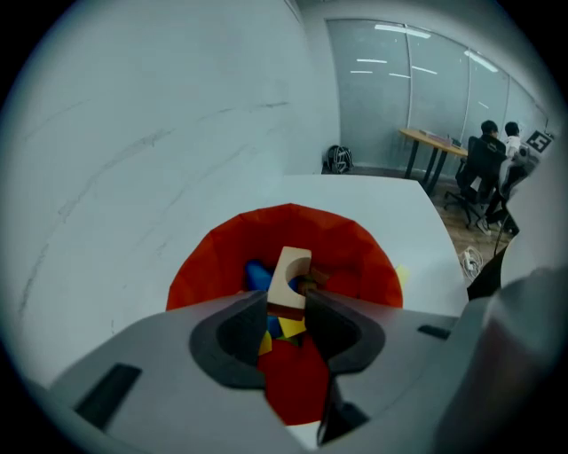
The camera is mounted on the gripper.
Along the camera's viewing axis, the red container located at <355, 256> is 104 millimetres out.
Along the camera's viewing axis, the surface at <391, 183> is 419 millimetres out.
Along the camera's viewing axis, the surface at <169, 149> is 155 millimetres out.
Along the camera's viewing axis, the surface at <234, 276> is 160 millimetres out.
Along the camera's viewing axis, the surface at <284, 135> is 562 millimetres out.
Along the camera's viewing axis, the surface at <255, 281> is 166 millimetres out.
